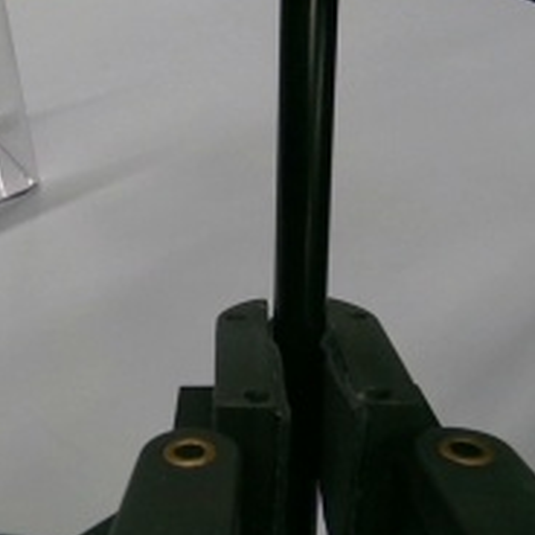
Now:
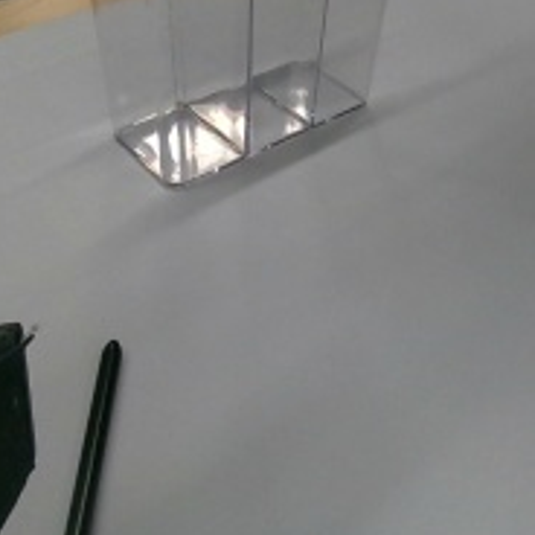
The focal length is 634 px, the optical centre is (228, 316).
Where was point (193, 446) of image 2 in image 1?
out of view
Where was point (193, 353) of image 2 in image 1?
out of view
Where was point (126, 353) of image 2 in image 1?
out of view
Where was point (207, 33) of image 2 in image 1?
out of view
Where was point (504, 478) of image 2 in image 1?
out of view
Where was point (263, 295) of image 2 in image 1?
out of view
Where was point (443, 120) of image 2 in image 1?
[134, 209]
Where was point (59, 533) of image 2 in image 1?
out of view
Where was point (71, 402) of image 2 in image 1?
out of view
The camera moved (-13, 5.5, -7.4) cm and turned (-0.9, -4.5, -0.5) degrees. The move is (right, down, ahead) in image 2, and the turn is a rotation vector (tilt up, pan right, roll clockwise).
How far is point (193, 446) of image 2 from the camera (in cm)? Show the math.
In image 1: out of view, so can't triangulate
Depth by eye ~ 20.8 cm
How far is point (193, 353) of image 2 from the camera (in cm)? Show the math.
In image 1: out of view, so can't triangulate
Depth by eye ~ 23.2 cm
